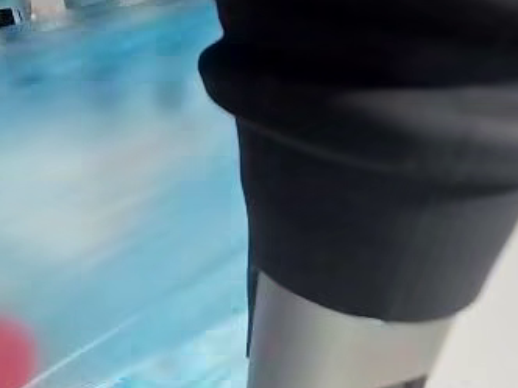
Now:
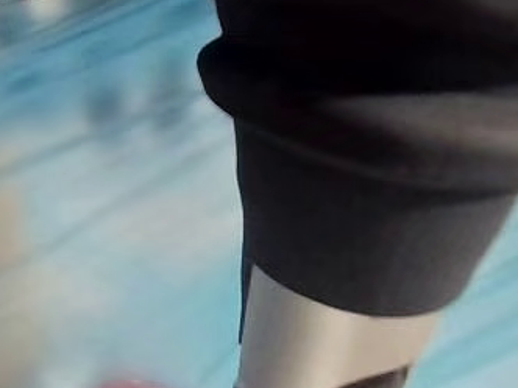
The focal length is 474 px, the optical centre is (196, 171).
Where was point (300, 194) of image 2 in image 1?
on the gripper
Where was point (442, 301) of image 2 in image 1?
on the gripper
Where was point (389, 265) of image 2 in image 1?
on the gripper
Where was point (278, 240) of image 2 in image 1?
on the gripper
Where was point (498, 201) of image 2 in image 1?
on the gripper
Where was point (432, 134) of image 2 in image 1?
on the gripper
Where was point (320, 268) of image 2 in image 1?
on the gripper
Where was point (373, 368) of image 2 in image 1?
on the gripper
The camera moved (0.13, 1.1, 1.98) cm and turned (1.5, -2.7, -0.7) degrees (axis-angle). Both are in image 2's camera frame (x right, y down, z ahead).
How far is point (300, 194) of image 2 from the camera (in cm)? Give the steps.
In image 1: it moves with the camera, so can't triangulate
Depth by eye: about 6.4 cm
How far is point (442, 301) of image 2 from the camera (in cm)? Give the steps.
In image 1: it moves with the camera, so can't triangulate
Depth by eye: about 6.9 cm
